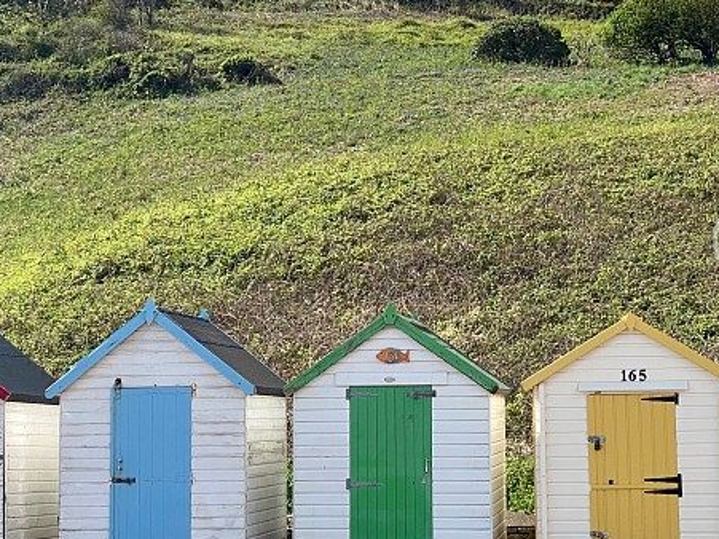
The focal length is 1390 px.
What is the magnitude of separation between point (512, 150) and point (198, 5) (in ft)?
128

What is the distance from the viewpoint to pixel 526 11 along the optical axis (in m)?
74.0

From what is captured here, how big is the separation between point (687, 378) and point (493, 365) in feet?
28.7

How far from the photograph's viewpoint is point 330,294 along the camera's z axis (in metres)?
25.6

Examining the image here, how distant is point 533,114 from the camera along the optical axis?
38.0m

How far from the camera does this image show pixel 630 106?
1492 inches

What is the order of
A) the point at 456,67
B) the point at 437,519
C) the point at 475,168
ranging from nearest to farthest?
the point at 437,519, the point at 475,168, the point at 456,67

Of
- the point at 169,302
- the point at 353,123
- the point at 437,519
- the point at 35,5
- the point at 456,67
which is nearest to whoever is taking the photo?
the point at 437,519

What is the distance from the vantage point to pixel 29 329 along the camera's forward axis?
2512 cm

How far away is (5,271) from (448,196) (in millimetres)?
9488

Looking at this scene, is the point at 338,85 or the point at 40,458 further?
the point at 338,85

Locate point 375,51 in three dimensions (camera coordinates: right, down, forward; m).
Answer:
(0.60, -8.21, 52.15)

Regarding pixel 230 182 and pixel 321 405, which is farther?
pixel 230 182

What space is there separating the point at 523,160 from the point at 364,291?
25.2 ft

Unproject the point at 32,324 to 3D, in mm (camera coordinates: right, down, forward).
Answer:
(-5878, 986, 25322)

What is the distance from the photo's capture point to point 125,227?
31.1 meters

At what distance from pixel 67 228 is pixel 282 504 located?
18433 mm

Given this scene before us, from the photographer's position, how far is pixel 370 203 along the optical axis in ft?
97.4

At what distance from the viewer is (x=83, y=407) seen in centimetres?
1444

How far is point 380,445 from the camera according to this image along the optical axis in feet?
45.8

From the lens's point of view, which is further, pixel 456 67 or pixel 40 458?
pixel 456 67

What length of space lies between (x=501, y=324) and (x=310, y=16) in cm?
4476

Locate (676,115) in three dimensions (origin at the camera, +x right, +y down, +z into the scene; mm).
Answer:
(8254, -4003, 35646)
